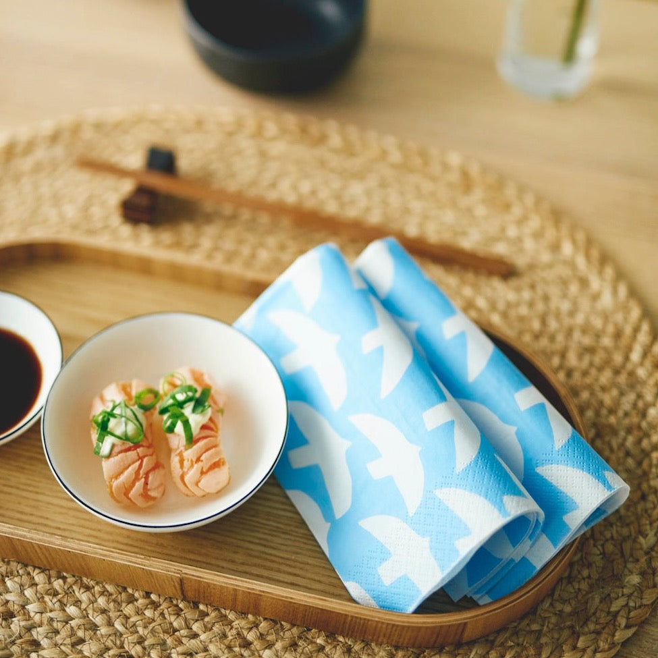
I need the depth offset of the wooden chopstick @ (304, 215) relative to the white ceramic bowl @ (148, 365), please. In mm, please.
Answer: 95mm
quick q: the surface at (0, 92) under 300mm from the cam? True or false?
Answer: false
Looking at this photo, is the surface at (543, 290) farther from the camera than the green garnish @ (183, 406)? True or false?
Answer: true
dist the wooden chopstick @ (304, 215) to the salmon nigiri @ (194, 431)? In mm, please.
Answer: 183mm
How far from the camera would you say the salmon nigiri @ (194, 431) is? In mm, please.
Answer: 464mm
